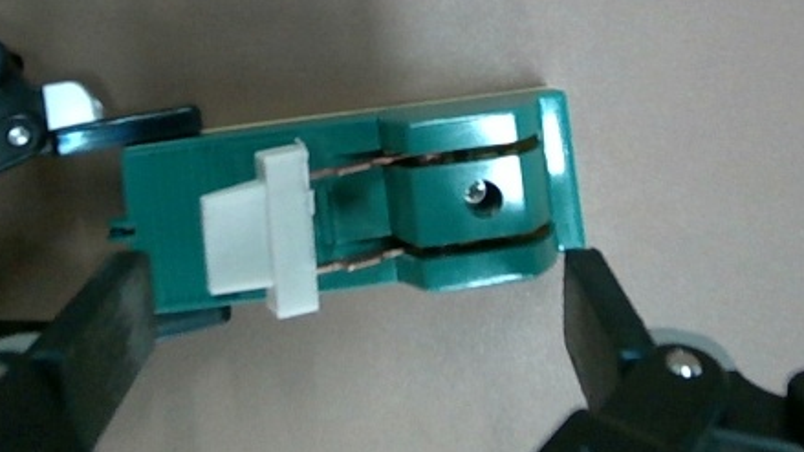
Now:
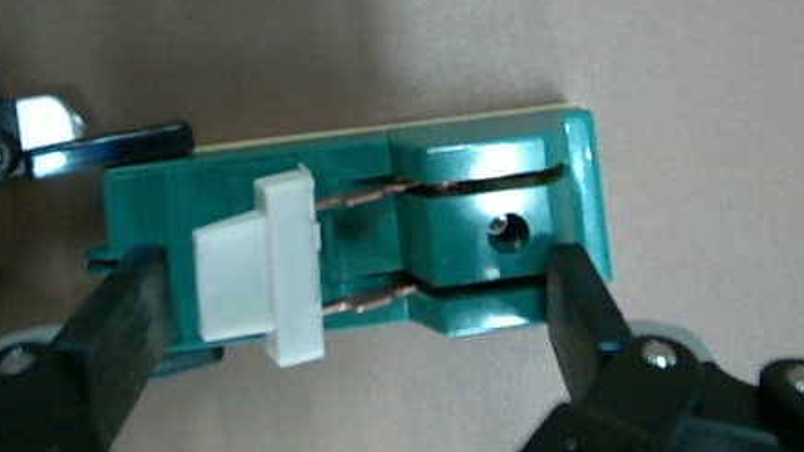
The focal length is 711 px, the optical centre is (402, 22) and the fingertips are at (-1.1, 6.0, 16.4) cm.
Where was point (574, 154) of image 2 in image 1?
[548, 130]
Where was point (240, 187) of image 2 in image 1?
[244, 160]
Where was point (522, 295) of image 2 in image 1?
[498, 255]
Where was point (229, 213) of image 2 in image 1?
[233, 182]
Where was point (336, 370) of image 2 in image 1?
[334, 331]
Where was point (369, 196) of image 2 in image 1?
[358, 167]
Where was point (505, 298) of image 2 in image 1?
[483, 257]
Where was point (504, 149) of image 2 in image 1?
[480, 123]
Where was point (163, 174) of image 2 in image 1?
[175, 151]
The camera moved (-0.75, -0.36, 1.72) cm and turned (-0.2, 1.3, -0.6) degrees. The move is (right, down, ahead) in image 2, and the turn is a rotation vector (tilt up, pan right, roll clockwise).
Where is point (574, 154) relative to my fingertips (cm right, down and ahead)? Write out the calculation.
In image 1: (548, 130)
Lens distortion: small
Corrected for the turn = (548, 130) rotated by (0.2, -1.3, 0.6) degrees = (530, 128)
Shift in x = 530 − 574 = -44 px
Pixels from centre = 530 − 402 = 128 px
Depth = (focal length × move right − pixels from centre × move ahead) / shift = (711 × (-0.75) − 128 × 1.72) / (-44) = (-533.25 − 220.16) / (-44) = -753.41 / (-44) = 17.1 cm
Right of the camera = (x − centre x) × depth / focal length = (574 − 402) × 17.1 / 711 = 4.1 cm
Down from the camera = (y − centre y) × depth / focal length = (154 − 22) × 17.1 / 711 = 3.2 cm
Offset = (right, down, depth) − fingertips = (4.1, 3.2, 17.1) − (-1.1, 6.0, 16.4) = (5.2, -2.8, 0.7) cm
Would closing now pinch that exact spot? no
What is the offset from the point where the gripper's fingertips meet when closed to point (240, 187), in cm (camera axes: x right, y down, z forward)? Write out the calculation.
In image 1: (244, 160)
Lens distortion: small
Corrected for the turn = (244, 160) rotated by (0.2, -1.3, 0.6) degrees = (226, 156)
Shift in y = 156 − 187 = -31 px
Pixels from centre = 156 − 22 = 134 px
Depth = (focal length × move down − pixels from centre × move ahead) / shift = (711 × (-0.36) − 134 × 1.72) / (-31) = (-255.96 − 230.48) / (-31) = -486.44 / (-31) = 15.7 cm
Right of the camera = (x − centre x) × depth / focal length = (240 − 402) × 15.7 / 711 = -3.6 cm
Down from the camera = (y − centre y) × depth / focal length = (187 − 22) × 15.7 / 711 = 3.6 cm
Offset = (right, down, depth) − fingertips = (-3.6, 3.6, 15.7) − (-1.1, 6.0, 16.4) = (-2.5, -2.4, -0.7) cm
Would closing now pinch that exact spot? no
